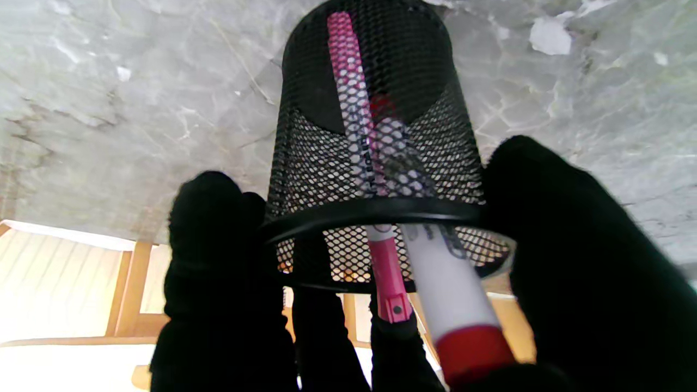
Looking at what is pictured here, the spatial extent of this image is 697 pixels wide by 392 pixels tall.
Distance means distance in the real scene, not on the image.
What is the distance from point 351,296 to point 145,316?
0.252m

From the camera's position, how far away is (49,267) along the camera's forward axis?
0.977ft

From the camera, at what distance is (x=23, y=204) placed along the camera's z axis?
26.8cm

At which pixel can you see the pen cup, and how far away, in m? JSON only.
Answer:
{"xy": [375, 114], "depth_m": 0.090}

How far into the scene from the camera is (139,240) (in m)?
0.342

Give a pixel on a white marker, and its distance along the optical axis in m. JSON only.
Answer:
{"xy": [443, 289], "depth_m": 0.064}

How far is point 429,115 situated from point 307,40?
5.8cm

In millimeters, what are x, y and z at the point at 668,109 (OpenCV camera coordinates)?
(188, -51, 166)

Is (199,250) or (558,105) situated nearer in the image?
(199,250)

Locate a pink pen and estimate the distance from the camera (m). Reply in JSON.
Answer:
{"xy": [362, 163], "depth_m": 0.082}

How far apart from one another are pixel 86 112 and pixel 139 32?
7.5 cm

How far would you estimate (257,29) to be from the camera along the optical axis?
5.02 inches

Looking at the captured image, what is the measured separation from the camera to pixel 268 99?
0.162 m

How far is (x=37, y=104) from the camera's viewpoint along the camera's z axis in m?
0.164

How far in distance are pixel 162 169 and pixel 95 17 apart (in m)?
0.115

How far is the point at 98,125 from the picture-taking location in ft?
0.586

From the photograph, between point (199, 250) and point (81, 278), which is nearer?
point (199, 250)

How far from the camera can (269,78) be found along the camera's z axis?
0.150 meters

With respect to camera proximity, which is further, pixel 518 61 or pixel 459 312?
pixel 518 61

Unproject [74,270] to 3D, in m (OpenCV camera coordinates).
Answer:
(-0.278, 0.075, 0.306)
